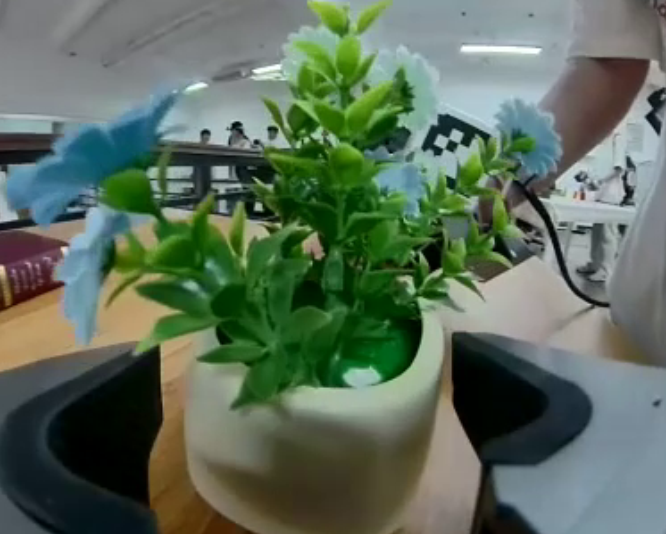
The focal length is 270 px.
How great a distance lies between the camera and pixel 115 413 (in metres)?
0.06

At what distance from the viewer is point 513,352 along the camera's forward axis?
0.263 ft

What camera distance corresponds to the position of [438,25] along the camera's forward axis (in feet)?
9.53

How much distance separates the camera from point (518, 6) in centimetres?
213.0

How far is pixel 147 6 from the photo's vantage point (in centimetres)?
205.5

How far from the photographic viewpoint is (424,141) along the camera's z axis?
17.6 cm

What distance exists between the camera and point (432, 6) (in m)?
2.48

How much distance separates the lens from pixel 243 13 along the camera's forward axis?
255.9 centimetres

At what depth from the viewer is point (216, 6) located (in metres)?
2.33
